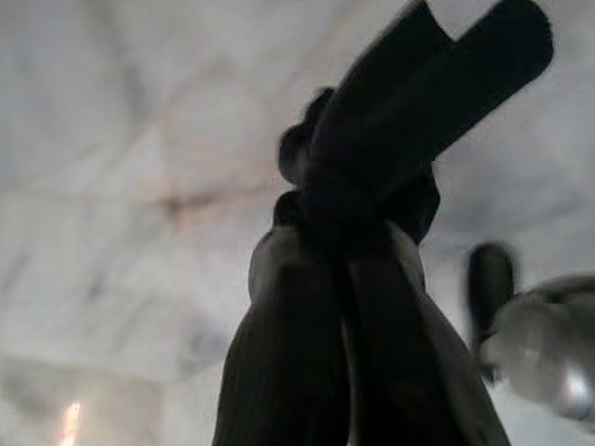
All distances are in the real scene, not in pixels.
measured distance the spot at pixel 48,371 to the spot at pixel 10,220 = 30 cm
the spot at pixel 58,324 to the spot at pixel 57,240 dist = 16 cm
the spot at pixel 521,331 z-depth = 32 cm
